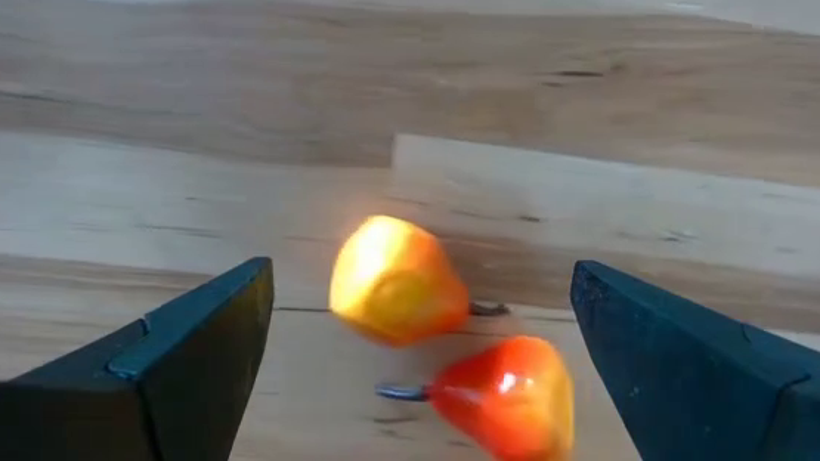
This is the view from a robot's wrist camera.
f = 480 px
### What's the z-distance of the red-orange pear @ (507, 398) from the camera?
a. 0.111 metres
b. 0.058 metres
a

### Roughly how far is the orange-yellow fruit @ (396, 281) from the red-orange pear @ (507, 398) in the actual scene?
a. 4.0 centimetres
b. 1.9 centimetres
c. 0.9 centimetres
a

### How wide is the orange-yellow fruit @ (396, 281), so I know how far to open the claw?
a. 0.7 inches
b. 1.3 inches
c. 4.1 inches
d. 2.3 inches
b

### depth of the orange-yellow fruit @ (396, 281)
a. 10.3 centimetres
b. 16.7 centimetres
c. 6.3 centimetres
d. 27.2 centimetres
a

